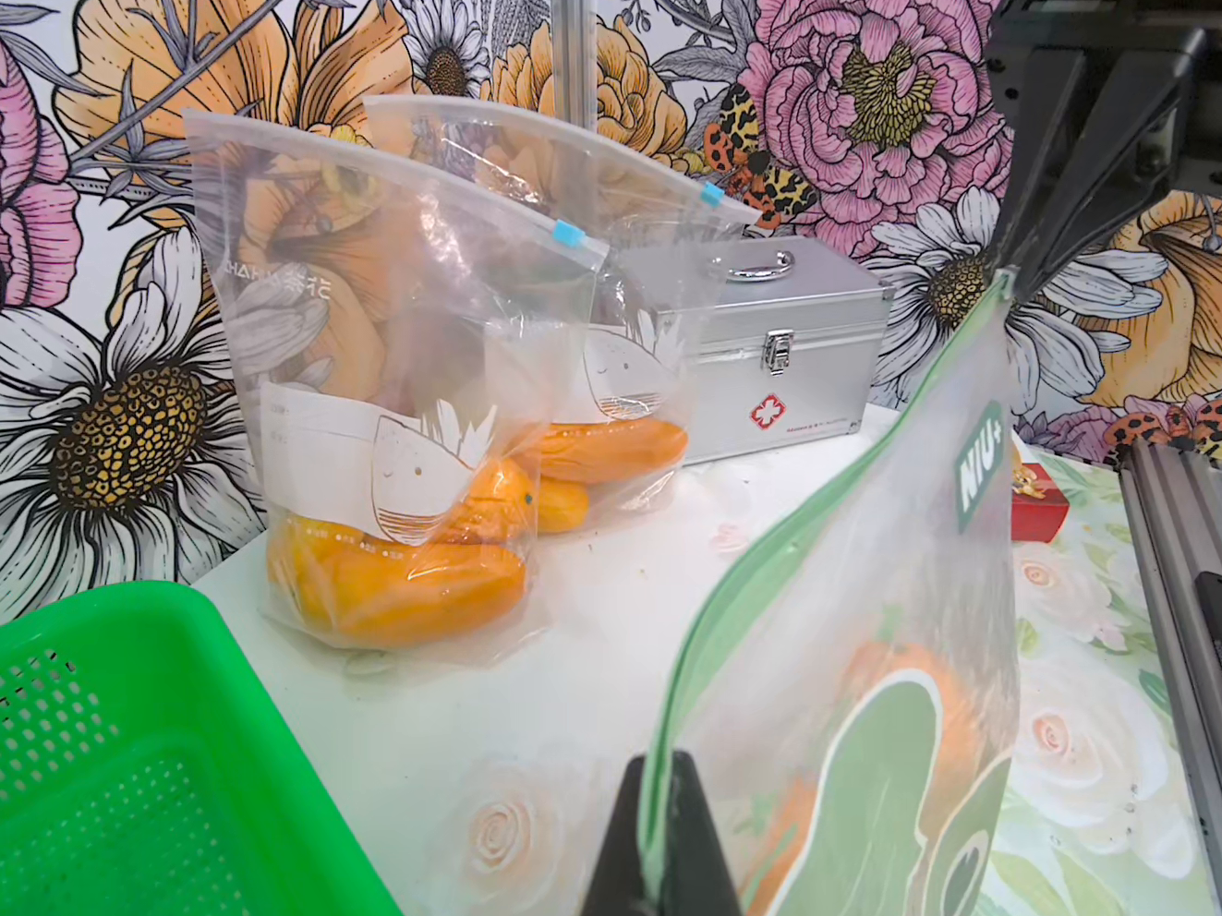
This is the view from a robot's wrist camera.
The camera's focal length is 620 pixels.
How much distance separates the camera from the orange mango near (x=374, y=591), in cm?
Roughly 40.0 cm.
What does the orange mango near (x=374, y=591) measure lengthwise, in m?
Roughly 0.170 m at its longest.
